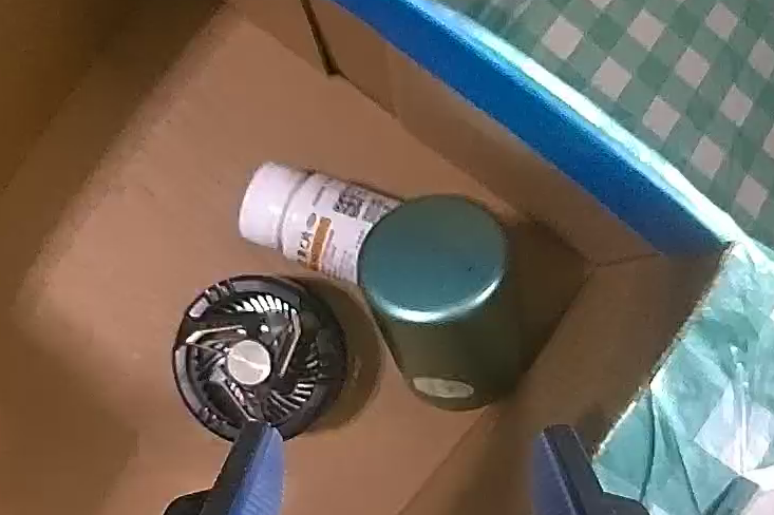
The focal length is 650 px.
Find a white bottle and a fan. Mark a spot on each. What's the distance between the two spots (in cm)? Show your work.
White bottle: pixel (300, 212), depth ≈ 21.1 cm
Fan: pixel (259, 350), depth ≈ 21.2 cm
Offset in the image plane ≈ 4.8 cm
Depth offset = 21.2 − 21.1 = 0.1 cm
Straight-line distance = √(offset in the image plane² + depth offset²) = √(4.8² + 0.1²) = 4.8 cm
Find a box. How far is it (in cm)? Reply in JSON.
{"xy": [12, 203], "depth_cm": 24.7}
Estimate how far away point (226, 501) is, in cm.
9.0
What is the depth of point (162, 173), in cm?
24.5
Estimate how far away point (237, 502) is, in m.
0.089
